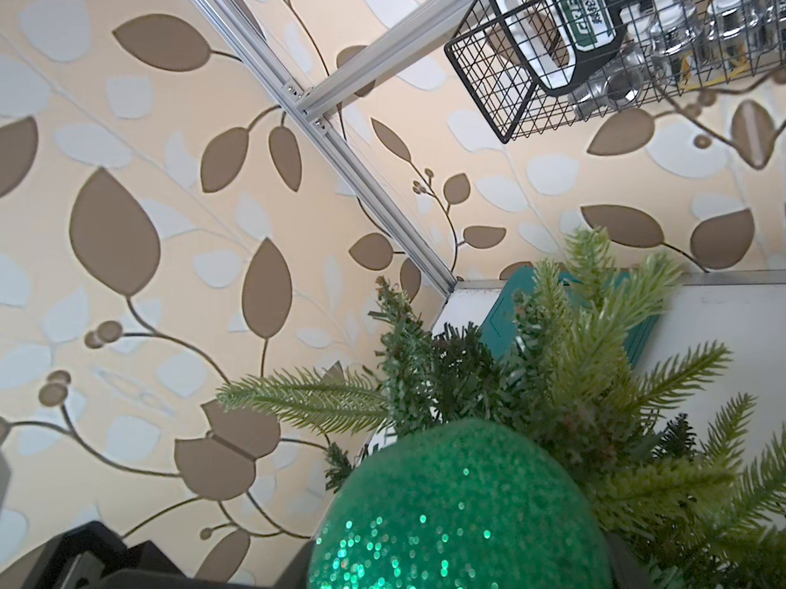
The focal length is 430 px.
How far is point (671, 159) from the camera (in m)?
0.486
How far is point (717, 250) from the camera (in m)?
0.544
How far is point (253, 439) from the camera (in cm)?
70.0
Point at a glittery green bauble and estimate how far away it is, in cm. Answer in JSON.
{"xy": [462, 586], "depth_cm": 6.5}
